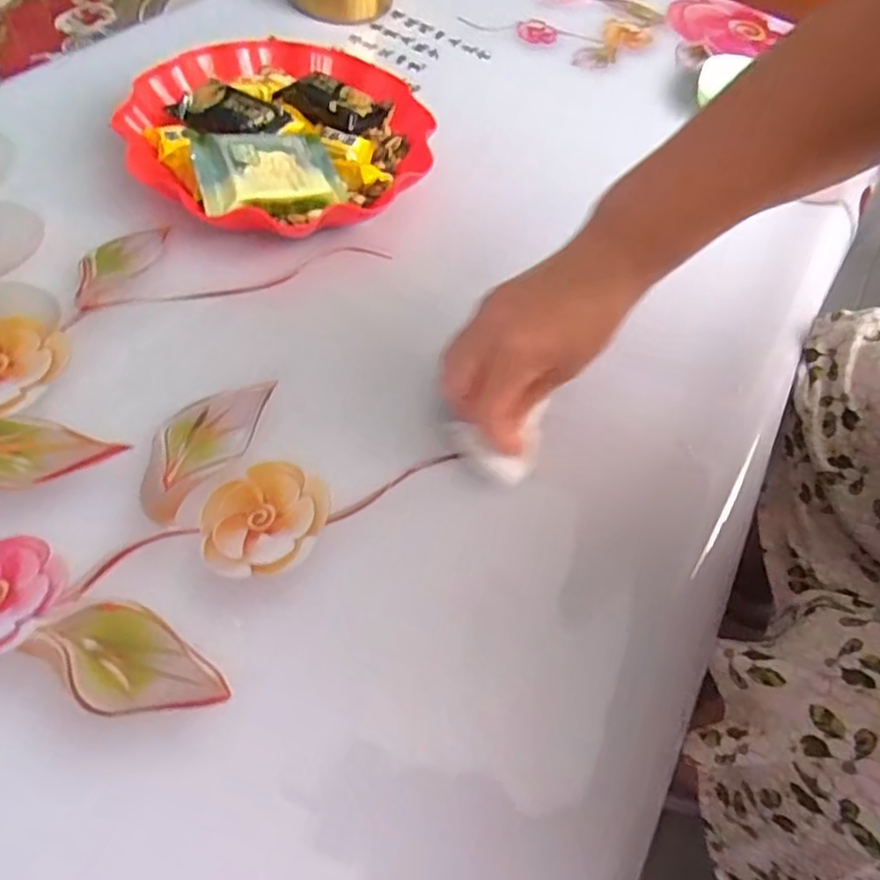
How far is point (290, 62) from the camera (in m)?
0.475
